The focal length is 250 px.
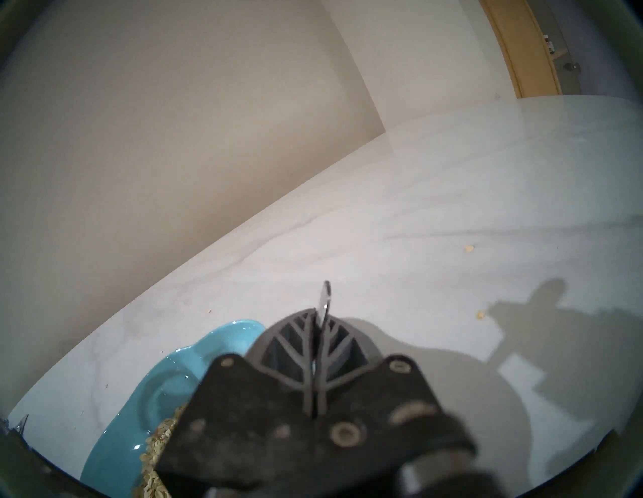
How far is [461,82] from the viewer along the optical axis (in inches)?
26.06

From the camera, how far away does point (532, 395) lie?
0.097m

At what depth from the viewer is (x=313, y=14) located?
818mm

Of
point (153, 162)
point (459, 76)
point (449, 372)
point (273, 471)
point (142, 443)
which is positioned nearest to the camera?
point (273, 471)

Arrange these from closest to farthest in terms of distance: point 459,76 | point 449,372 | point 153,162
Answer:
point 449,372 < point 459,76 < point 153,162

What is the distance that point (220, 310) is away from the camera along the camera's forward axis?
1.167 feet

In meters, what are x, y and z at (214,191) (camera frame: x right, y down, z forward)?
(-0.377, -0.200, 0.871)

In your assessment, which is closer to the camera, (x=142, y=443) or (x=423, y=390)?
(x=423, y=390)

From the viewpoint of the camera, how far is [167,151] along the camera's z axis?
0.779 metres

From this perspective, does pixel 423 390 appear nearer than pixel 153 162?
Yes

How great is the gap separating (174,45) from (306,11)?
1.684 feet

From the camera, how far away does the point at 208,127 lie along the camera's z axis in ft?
2.651

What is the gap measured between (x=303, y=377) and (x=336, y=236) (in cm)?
29.6

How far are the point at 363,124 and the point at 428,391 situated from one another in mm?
1119

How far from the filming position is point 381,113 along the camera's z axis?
101.9 cm

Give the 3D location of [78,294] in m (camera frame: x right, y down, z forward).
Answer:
(-0.890, 0.179, 0.755)

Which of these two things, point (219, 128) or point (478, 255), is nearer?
point (478, 255)

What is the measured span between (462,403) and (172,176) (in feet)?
3.147

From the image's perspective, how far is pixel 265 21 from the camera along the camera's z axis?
0.769m

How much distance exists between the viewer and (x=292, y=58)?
2.773 feet

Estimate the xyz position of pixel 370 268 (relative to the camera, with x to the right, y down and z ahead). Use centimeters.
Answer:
(5.6, 2.4, 25.9)

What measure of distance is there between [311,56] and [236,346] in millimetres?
1058

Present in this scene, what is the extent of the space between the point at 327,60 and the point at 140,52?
68.7 cm
